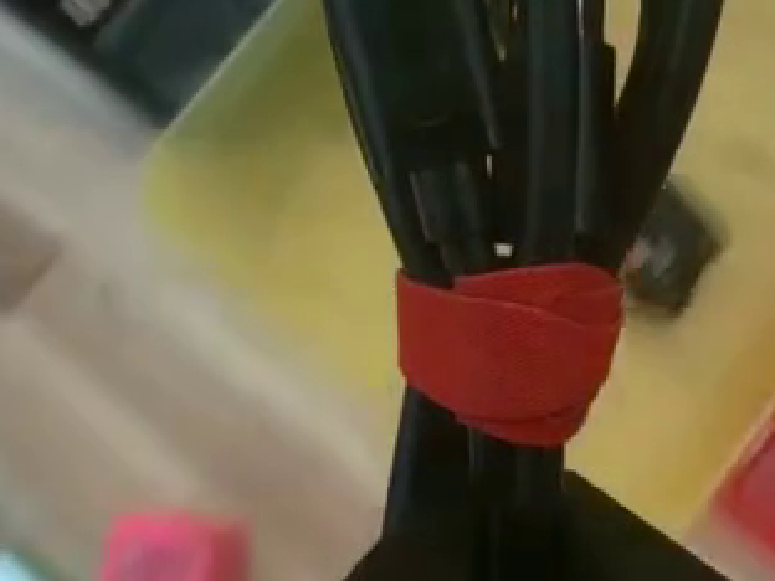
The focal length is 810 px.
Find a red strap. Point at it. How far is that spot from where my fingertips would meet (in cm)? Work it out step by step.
Where the fingertips would meet: pixel (508, 500), depth ≈ 10.9 cm
Red strap: pixel (507, 336), depth ≈ 8.4 cm
Forward = object depth − fingertip depth = 8.4 − 10.9 = -2.5 cm
Right of the fingertips ≈ -0.2 cm
Down from the fingertips ≈ -2.1 cm
Straight-line distance = √(forward² + right² + down²) = √((-2.5)² + (-0.2)² + (-2.1)²) = 3.3 cm
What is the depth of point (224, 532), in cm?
27.2
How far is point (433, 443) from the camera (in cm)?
9.4
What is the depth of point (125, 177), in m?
0.315
